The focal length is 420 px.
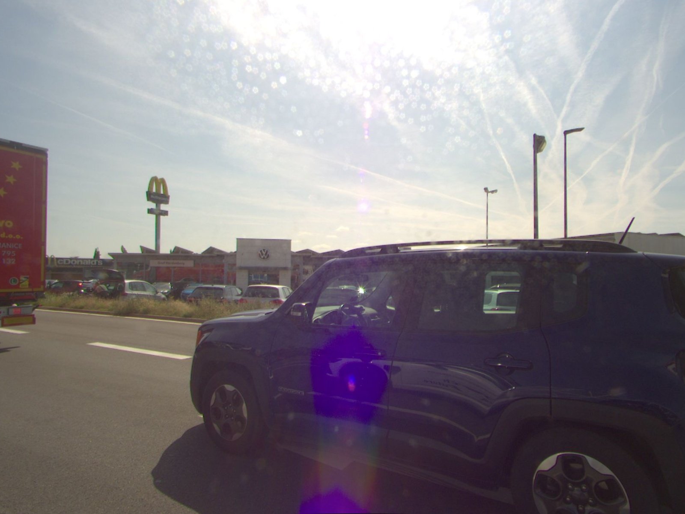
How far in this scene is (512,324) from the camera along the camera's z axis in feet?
11.8

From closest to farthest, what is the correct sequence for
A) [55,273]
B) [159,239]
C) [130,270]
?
[55,273]
[130,270]
[159,239]

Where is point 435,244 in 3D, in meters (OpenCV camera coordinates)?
(0.62, -0.08, 2.79)

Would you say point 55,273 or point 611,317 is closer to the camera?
point 611,317

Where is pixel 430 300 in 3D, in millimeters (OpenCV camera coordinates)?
(575, 272, 2706)

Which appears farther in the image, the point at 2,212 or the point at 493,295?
the point at 2,212

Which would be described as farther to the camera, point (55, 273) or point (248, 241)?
point (248, 241)

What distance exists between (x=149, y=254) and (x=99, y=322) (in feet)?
85.7

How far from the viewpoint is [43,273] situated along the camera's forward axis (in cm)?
900

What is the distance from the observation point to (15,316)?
867 centimetres

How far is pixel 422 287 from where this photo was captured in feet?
8.85

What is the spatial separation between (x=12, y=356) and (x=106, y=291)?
11726mm

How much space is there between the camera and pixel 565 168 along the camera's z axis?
59.4 feet

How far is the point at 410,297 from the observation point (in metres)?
2.65

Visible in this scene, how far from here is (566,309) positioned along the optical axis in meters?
2.33

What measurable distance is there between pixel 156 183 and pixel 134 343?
4927cm

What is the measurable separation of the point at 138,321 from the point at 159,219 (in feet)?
145

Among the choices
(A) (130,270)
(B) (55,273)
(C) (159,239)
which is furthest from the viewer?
(C) (159,239)

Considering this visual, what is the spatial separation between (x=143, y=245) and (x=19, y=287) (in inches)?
1188

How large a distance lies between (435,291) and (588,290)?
919 mm

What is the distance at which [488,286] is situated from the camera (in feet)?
7.69

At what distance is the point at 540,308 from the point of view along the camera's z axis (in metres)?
2.32

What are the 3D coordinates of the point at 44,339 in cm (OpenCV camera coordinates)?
(-655, 176, 940)
